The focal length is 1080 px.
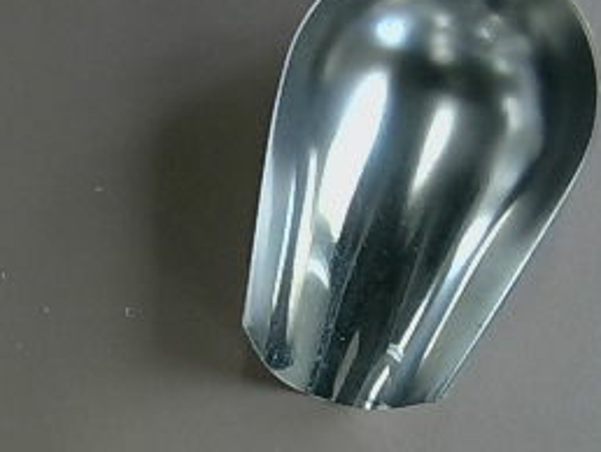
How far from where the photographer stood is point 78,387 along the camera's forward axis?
0.359 metres

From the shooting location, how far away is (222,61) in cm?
38.1

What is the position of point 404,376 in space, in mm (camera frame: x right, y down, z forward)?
(34, 49, 351)

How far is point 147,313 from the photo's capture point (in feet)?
1.197

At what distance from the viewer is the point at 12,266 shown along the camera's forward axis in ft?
1.191

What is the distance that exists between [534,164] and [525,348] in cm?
6.4

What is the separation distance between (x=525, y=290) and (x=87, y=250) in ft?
0.497

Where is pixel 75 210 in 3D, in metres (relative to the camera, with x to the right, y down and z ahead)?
(-0.077, -0.005, 0.368)

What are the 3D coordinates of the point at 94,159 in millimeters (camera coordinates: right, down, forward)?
(-71, -23, 371)

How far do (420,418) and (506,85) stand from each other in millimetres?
114

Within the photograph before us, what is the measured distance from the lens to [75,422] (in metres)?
0.357

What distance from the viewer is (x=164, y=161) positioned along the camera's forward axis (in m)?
0.374

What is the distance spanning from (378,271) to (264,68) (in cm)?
8.3

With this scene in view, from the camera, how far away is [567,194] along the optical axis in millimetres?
351

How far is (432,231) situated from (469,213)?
13 millimetres

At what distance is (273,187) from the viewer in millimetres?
346

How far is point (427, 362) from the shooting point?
0.351 m

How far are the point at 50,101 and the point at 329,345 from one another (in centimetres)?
12.8
